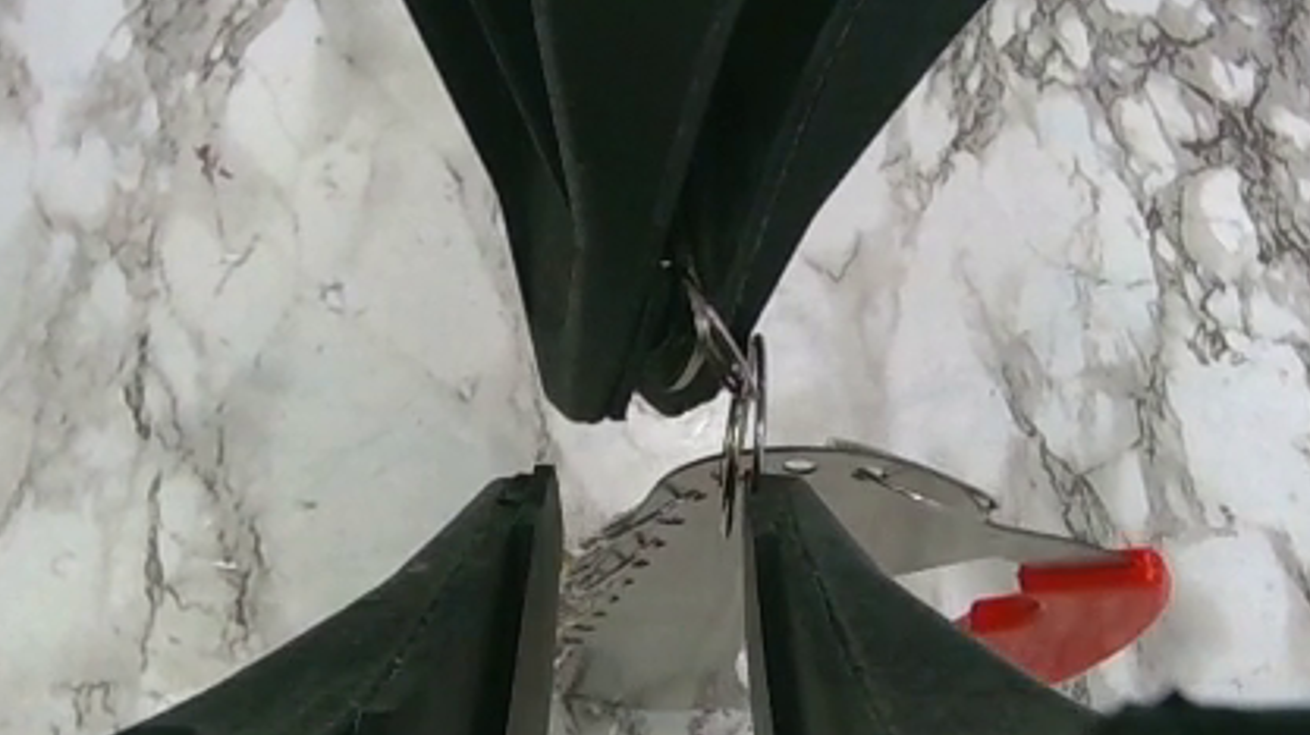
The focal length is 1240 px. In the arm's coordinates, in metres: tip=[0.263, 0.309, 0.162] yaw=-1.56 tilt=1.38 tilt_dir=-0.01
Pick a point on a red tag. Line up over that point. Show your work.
Red tag: pixel (1072, 617)
Where the gripper would land: (646, 506)
Offset right in the image ~ 0.062 m
Offset up in the image ~ -0.006 m
Image right, in the arm's axes = (cos(yaw), sin(yaw)) = (cos(-1.56), sin(-1.56)) = (0.011, -1.000)
Image up, in the arm's axes = (-sin(yaw), cos(yaw)) = (1.000, 0.011)
Move = offset right * image right + offset up * image up = 0.062 * (0.011, -1.000) + (-0.006) * (1.000, 0.011) = (-0.005, -0.062) m
Target = tip + move = (0.263, 0.309) + (-0.005, -0.062) = (0.258, 0.247) m
Length of the move = sqrt((-0.005)**2 + (-0.062)**2) = 0.062 m
Lined up already (within 0.02 m)? 0.062 >= 0.02, so no
